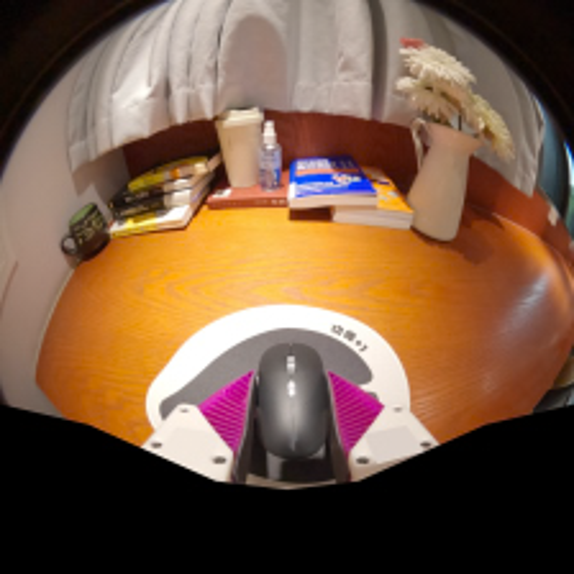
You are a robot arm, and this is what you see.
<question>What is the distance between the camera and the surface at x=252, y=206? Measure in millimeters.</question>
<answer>403 millimeters or so.</answer>
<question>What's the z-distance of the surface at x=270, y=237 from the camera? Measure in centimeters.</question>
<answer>About 35 centimeters.</answer>
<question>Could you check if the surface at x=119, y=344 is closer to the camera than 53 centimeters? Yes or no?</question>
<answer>Yes.</answer>
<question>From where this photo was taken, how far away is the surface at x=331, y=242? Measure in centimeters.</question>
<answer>It's roughly 34 centimeters from the lens.</answer>
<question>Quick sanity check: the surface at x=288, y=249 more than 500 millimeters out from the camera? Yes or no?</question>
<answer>No.</answer>
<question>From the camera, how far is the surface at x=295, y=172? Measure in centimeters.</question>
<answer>I'd estimate 41 centimeters.</answer>
